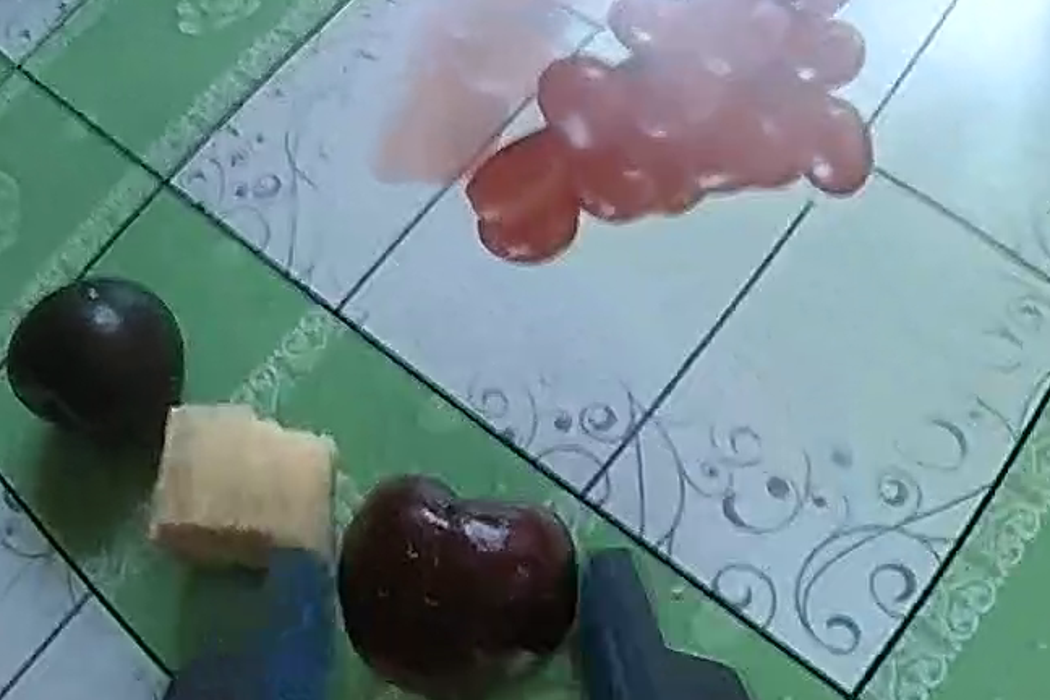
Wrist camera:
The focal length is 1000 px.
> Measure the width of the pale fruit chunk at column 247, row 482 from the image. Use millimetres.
24 mm
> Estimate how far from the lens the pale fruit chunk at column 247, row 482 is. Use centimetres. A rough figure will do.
13 cm
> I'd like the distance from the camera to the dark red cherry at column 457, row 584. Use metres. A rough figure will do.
0.11 m
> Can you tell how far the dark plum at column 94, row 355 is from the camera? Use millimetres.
143 mm
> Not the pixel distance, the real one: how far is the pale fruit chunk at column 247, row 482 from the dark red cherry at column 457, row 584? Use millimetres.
32 mm
